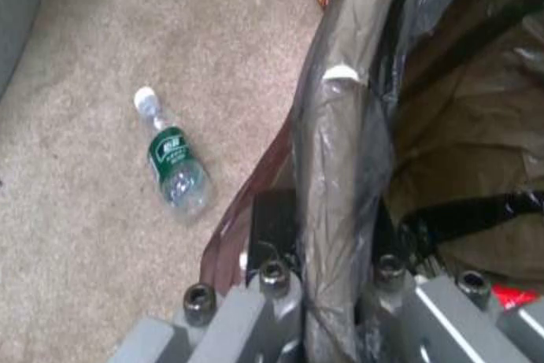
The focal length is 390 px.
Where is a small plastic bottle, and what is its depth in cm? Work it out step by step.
Location: (181, 175)
Opposite edges: (137, 91), (198, 213)
Span in the image = sqrt((198 - 137)^2 + (213 - 91)^2) = 136 px
True span: about 19.6 cm
Distance = focal length * true span / span in the image = 390 * 19.6 / 136 = 56.2 cm
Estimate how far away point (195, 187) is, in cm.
54.3
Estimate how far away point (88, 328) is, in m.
0.517
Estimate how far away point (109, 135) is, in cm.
64.0
